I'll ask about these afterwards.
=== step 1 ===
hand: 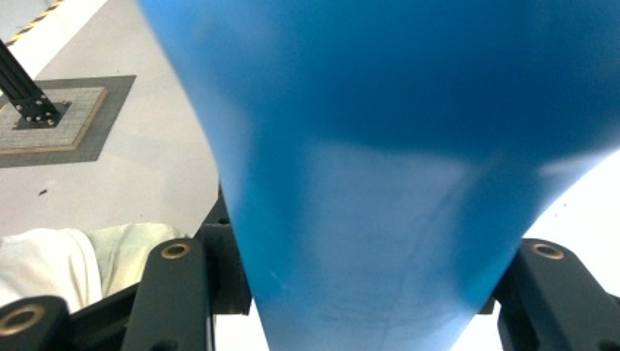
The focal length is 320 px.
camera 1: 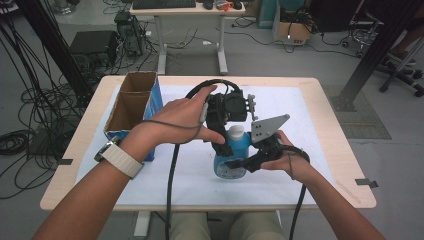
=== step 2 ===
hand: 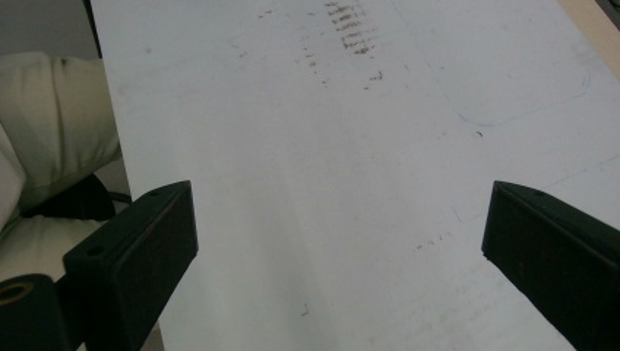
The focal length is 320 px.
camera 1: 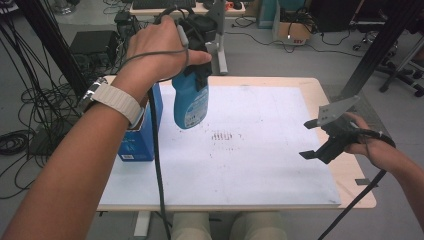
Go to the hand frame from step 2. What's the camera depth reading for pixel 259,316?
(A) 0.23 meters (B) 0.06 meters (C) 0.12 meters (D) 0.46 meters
A
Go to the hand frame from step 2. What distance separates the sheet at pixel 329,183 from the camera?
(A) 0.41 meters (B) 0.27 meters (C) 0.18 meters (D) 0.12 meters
B
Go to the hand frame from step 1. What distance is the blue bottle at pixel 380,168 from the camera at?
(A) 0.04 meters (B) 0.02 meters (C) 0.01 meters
A
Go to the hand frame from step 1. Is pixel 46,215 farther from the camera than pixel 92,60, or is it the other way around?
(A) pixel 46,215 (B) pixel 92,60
B
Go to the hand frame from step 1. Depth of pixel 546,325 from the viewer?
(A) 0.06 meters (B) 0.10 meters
A
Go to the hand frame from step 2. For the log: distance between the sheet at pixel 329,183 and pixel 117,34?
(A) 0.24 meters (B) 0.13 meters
A
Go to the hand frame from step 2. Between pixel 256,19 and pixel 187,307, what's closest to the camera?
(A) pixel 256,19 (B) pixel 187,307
B
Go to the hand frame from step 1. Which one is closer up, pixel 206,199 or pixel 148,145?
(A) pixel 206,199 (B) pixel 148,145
A
